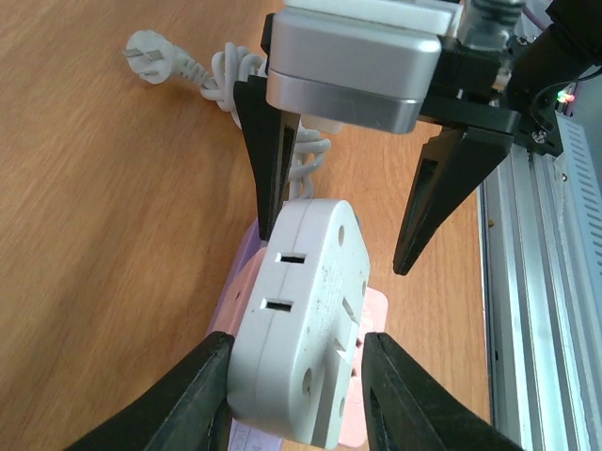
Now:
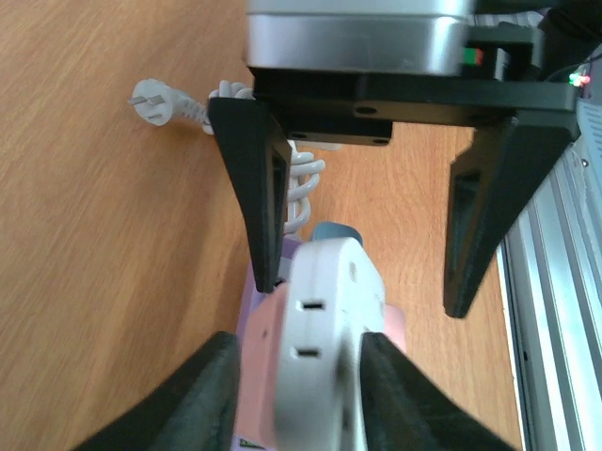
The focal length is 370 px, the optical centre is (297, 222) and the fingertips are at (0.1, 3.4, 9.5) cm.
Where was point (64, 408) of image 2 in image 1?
[29, 381]
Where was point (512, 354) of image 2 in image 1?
[486, 354]
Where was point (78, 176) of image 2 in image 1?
[58, 126]
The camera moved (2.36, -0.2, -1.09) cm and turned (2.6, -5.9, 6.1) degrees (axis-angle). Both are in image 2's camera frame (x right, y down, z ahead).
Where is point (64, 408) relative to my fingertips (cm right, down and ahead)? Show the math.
Match in image 1: (29, 381)
Lens distortion: small
With the camera's turn undone = (29, 381) rotated by (-2.6, 5.9, -6.1) degrees = (96, 415)
Parallax in x = 96 - 64 = 32 px
Pixels from centre = 96 - 297 = -201 px
Depth = (focal length * move right - pixels from centre * move ahead) / parallax = (370 * 2.36 - (-201) * (-1.09)) / 32 = (873.2 - 219.09) / 32 = 654.11 / 32 = 20.4 cm
Right of the camera ≈ -13.1 cm
Down from the camera ≈ 10.4 cm
Offset = (right, down, depth) - fingertips = (-13.1, 10.4, 20.4) - (0.1, 3.4, 9.5) = (-13.2, 7.0, 10.9) cm
Is that point where the fingertips would close? no
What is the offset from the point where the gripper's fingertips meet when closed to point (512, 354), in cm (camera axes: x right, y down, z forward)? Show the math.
Match in image 1: (486, 354)
Lens distortion: small
With the camera's turn undone = (486, 354) rotated by (-2.6, 5.9, -6.1) degrees = (556, 358)
Parallax in x = 556 - 512 = 44 px
Pixels from centre = 556 - 297 = 259 px
Depth = (focal length * move right - pixels from centre * move ahead) / parallax = (370 * 2.36 - 259 * (-1.09)) / 44 = (873.2 - (-282.31)) / 44 = 1155.51 / 44 = 26.3 cm
Right of the camera ≈ 15.4 cm
Down from the camera ≈ 9.6 cm
Offset = (right, down, depth) - fingertips = (15.4, 9.6, 26.3) - (0.1, 3.4, 9.5) = (15.3, 6.2, 16.8) cm
Is that point where the fingertips would close? no
